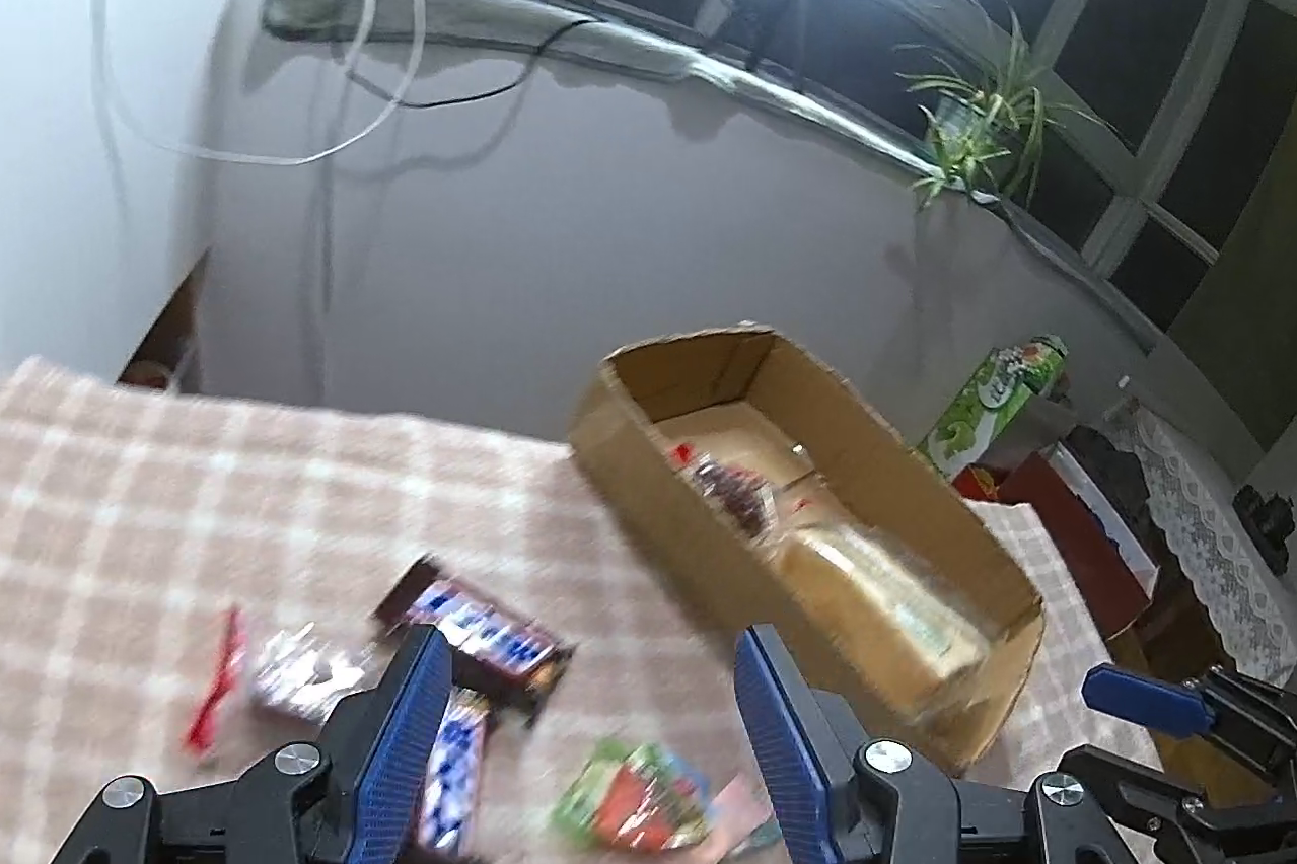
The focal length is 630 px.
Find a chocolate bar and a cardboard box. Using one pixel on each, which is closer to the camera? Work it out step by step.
Chocolate bar: pixel (505, 654), depth ≈ 22.4 cm
Cardboard box: pixel (742, 393), depth ≈ 42.1 cm
Depths: 22.4 < 42.1
Closer: chocolate bar
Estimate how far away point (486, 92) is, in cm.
51.6
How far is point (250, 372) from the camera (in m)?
0.700
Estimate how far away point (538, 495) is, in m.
0.310
